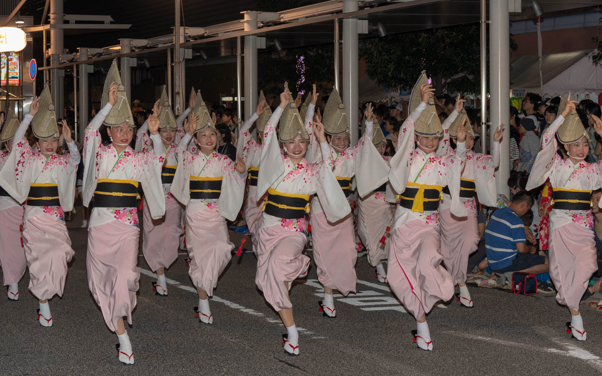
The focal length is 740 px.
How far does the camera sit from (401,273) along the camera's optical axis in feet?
19.4

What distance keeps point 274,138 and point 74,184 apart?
7.04 ft

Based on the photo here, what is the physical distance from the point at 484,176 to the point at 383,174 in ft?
4.81

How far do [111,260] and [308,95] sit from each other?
133 inches

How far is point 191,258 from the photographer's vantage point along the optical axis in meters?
6.86

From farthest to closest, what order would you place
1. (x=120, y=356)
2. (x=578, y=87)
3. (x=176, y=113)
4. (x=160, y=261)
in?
1. (x=578, y=87)
2. (x=176, y=113)
3. (x=160, y=261)
4. (x=120, y=356)

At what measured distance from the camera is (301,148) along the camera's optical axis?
19.8 feet

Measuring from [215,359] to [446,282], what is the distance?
190 cm

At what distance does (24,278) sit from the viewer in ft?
28.3

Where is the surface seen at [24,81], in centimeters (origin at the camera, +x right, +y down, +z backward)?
(-839, -324, -2259)

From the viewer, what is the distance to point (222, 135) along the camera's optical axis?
10.5 meters

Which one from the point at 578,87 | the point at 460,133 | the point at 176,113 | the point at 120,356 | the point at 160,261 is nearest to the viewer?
the point at 120,356

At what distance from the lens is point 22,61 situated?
21594 millimetres

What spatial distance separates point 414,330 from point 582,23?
1648cm

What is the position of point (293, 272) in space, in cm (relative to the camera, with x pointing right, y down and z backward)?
(-6, 65, -575)

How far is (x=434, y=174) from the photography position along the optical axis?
6.15m

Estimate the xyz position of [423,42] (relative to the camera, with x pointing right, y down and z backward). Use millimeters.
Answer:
(2139, -2541, -13008)

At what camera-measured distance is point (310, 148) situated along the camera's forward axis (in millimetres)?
8062

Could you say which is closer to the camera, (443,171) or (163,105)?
(443,171)

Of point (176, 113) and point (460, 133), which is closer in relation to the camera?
point (460, 133)

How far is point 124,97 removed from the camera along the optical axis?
587 cm

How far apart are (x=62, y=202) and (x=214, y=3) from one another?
1751 centimetres

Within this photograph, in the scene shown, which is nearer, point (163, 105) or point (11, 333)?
point (11, 333)
